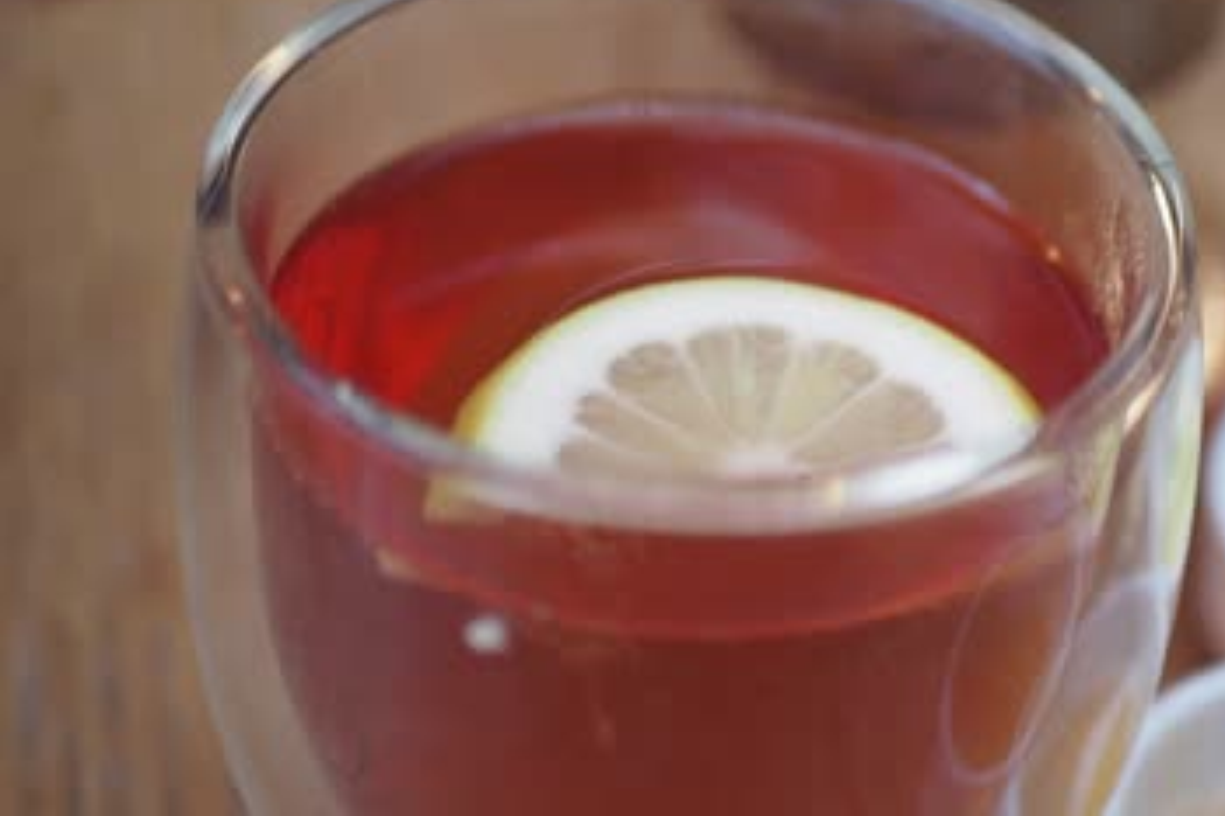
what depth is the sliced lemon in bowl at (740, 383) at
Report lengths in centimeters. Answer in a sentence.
The camera depth at the sliced lemon in bowl at (740, 383) is 29.9 cm.
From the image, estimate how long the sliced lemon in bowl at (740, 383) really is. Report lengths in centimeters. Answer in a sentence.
At its longest, the sliced lemon in bowl at (740, 383) measures roughly 4.9 cm.
